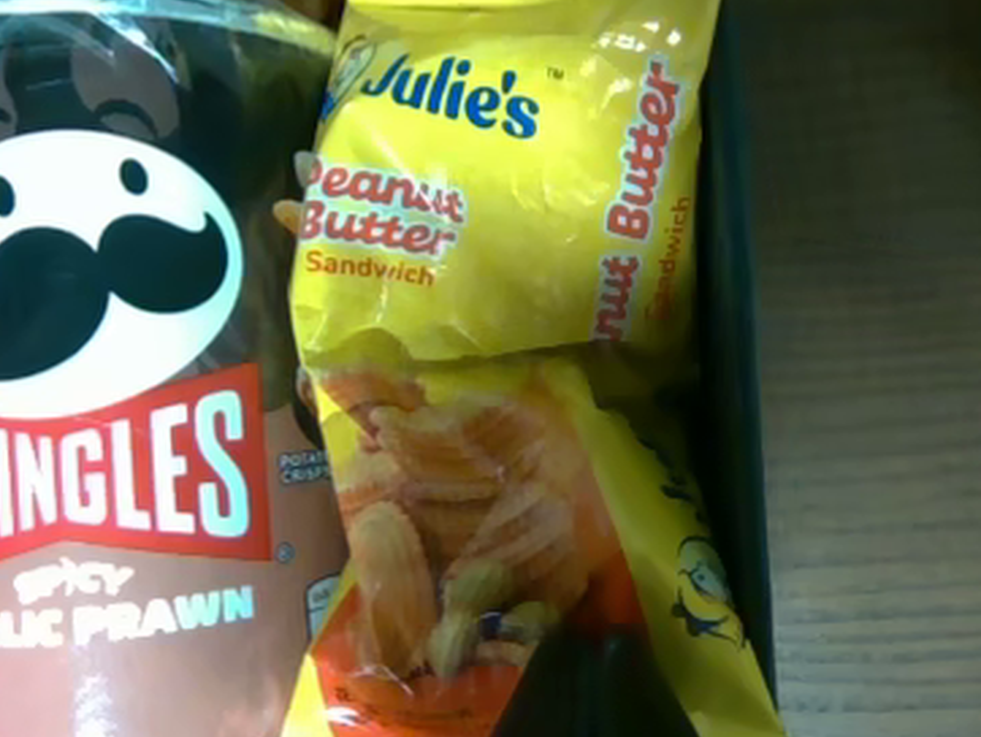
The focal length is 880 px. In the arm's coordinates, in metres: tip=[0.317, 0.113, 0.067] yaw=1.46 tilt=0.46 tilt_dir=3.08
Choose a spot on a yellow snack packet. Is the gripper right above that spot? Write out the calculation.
Yellow snack packet: at (518, 499)
Spot straight below the gripper: (589, 560)
Gap right in the image: about -0.006 m
Gap up in the image: about 0.020 m
Image right, in the arm's axes = (cos(yaw), sin(yaw)) = (cos(1.46), sin(1.46)) = (0.111, 0.994)
Image up, in the arm's axes = (-sin(yaw), cos(yaw)) = (-0.994, 0.111)
Move = gap right * image right + gap up * image up = -0.006 * (0.111, 0.994) + 0.020 * (-0.994, 0.111) = (-0.021, -0.004) m
New position = tip + move = (0.317, 0.113) + (-0.021, -0.004) = (0.296, 0.109) m
Length of the move = sqrt((-0.021)^2 + (-0.004)^2) = 0.021 m
Lined up (within 0.02 m)? 0.021 >= 0.02, so no
